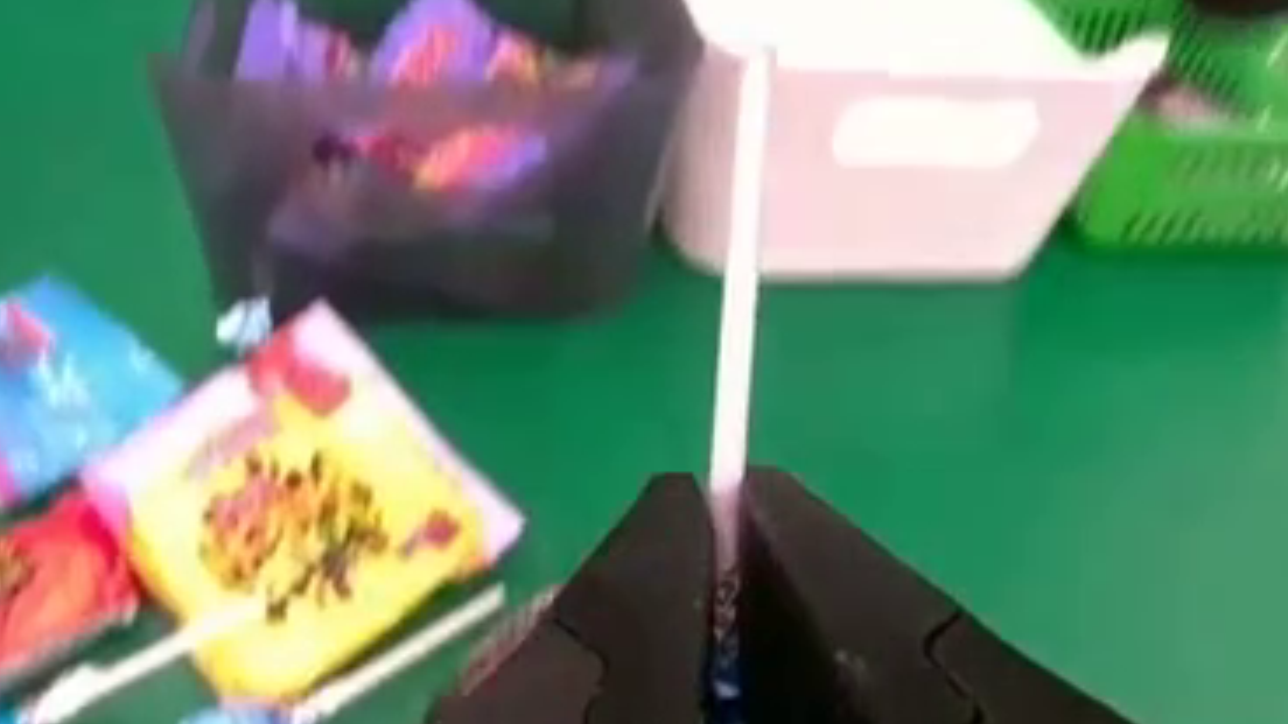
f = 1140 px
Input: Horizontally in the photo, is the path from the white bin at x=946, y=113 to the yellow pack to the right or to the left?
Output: Left.
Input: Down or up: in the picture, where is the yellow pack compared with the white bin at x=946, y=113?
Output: Down.
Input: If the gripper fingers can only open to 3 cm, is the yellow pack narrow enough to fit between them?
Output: No.
